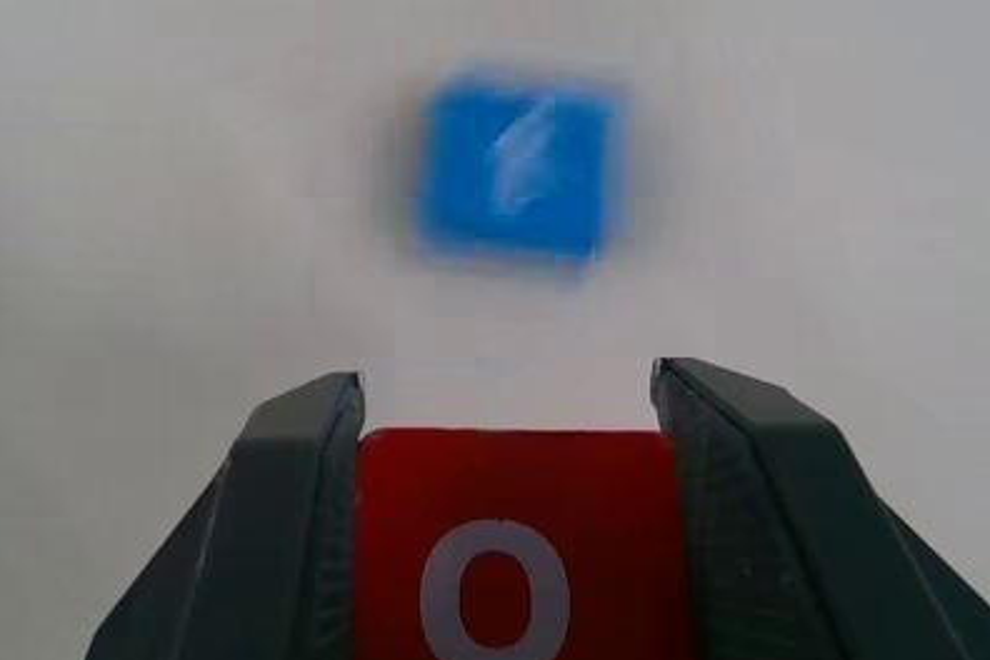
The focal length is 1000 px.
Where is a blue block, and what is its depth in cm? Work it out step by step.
Pixel: (516, 173)
Edge pixels: (428, 155), (609, 175)
Apparent size = √((609 - 428)² + (175 - 155)²) = 182 px
Physical size ≈ 3.4 cm
Depth = focal length × physical size / apparent size = 1000 × 3.4 / 182 = 18.7 cm
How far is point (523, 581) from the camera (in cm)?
8.7
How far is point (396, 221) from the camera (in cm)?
18.4
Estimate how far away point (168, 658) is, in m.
0.062
